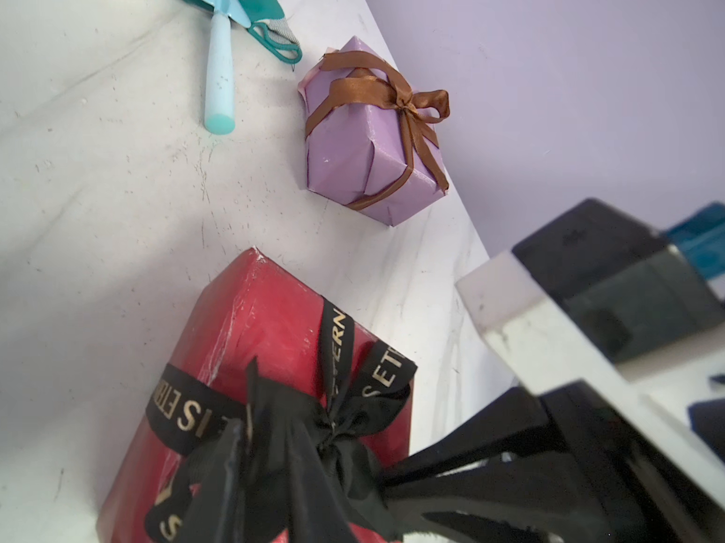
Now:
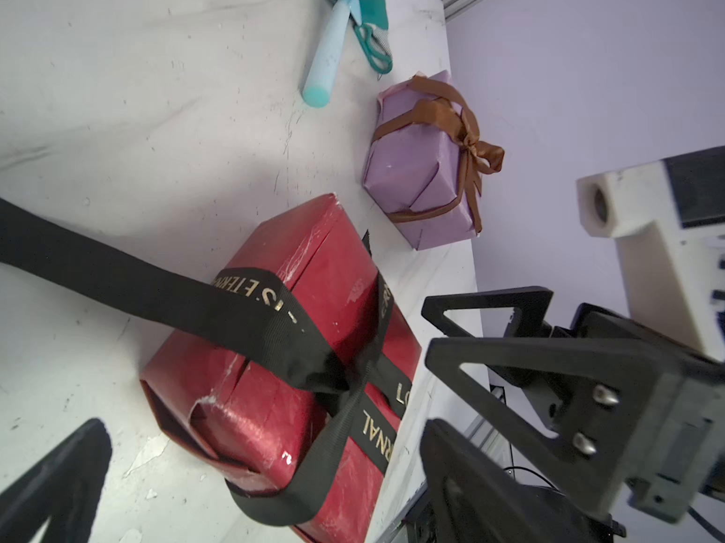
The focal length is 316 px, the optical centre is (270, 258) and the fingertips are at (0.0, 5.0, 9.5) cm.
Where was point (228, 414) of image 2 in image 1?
out of view
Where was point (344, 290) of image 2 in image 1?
[290, 346]
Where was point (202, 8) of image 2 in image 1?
[57, 92]
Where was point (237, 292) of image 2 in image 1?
[163, 411]
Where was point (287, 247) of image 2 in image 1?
[211, 334]
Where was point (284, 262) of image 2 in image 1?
[206, 358]
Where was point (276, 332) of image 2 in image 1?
[203, 464]
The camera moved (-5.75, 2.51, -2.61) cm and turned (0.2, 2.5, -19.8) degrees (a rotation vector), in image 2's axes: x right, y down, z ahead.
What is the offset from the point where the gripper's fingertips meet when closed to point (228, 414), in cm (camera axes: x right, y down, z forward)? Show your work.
Same point in image 1: out of view, so can't triangulate
Depth ≈ 12.6 cm
Right of the camera ≈ -1.7 cm
Down from the camera ≈ 5.8 cm
Offset = (right, down, depth) - fingertips = (-1.7, 5.8, 12.6) - (0.0, 5.0, 9.5) = (-1.7, 0.8, 3.1) cm
Would the fingertips close on that exact spot? no
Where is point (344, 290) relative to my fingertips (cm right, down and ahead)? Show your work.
Same point in image 1: (290, 346)
Lens distortion: small
Corrected for the turn = (290, 346) rotated by (-0.2, -2.5, 19.8) degrees = (245, 346)
Disparity in x = 245 - 344 = -99 px
Pixels from centre = 245 - 270 = -25 px
Depth = (focal length * move right - pixels from centre * move ahead) / disparity = (316 * (-5.75) - (-25) * (-2.61)) / (-99) = (-1817 - 65.25) / (-99) = -1882.25 / (-99) = 19.0 cm
Right of the camera = (x - centre x) * depth / focal length = (344 - 270) * 19.0 / 316 = 4.4 cm
Down from the camera = (y - centre y) * depth / focal length = (290 - 258) * 19.0 / 316 = 1.9 cm
Offset = (right, down, depth) - fingertips = (4.4, 1.9, 19.0) - (0.0, 5.0, 9.5) = (4.4, -3.1, 9.5) cm
Would the fingertips close on that exact spot? no
